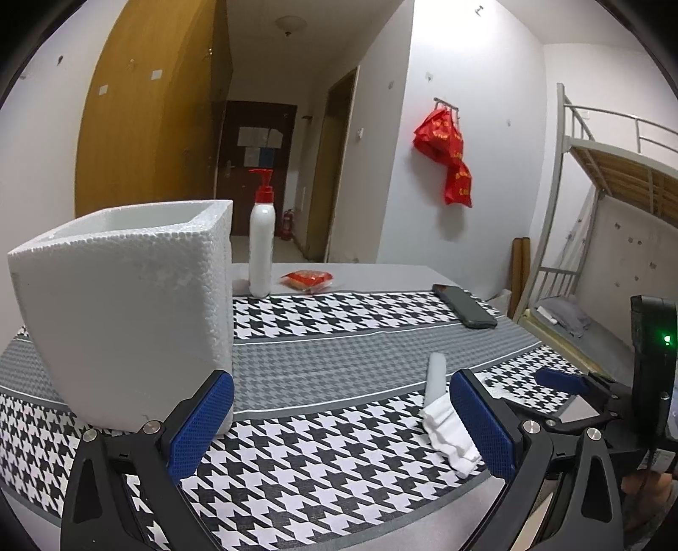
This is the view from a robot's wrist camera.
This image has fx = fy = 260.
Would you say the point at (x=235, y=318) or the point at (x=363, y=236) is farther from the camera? The point at (x=363, y=236), I'd say.
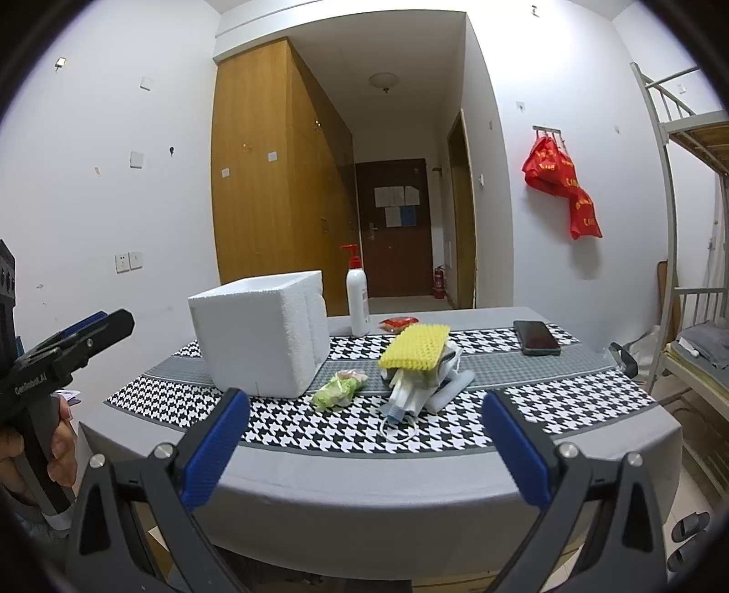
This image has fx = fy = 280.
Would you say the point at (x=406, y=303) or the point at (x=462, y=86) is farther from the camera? The point at (x=406, y=303), I'd say.
